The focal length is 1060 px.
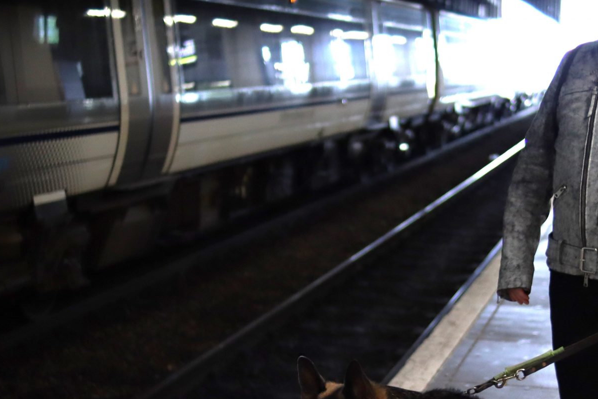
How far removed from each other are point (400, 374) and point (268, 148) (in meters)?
6.68

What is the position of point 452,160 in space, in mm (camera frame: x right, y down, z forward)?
(3300, -834, 22524)

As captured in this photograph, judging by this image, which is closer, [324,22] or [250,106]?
[250,106]

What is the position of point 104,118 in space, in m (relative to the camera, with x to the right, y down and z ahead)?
(-1.53, -0.64, 8.65)

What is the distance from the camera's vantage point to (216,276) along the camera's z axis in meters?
9.91

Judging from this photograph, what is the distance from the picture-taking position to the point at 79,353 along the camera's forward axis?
7406mm

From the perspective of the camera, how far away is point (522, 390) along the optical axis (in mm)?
5481

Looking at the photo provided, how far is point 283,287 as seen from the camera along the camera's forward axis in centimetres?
963

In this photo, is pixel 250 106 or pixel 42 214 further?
pixel 250 106

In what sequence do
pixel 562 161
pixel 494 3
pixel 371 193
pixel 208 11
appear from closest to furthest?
pixel 562 161, pixel 208 11, pixel 371 193, pixel 494 3

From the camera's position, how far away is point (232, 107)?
1124cm

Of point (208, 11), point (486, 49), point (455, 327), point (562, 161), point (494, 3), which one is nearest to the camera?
point (562, 161)

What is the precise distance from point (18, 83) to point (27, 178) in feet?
2.15

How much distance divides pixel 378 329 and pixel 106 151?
262cm

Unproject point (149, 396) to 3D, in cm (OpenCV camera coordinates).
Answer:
(-85, 112, 608)

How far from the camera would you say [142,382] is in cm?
684

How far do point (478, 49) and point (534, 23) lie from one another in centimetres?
2306

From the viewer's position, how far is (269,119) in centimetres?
1237

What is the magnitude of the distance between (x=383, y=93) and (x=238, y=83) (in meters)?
6.56

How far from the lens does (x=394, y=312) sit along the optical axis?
8780 mm

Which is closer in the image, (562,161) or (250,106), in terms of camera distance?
(562,161)

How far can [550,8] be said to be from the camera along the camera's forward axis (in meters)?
68.0

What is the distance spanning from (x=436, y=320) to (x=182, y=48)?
4022mm
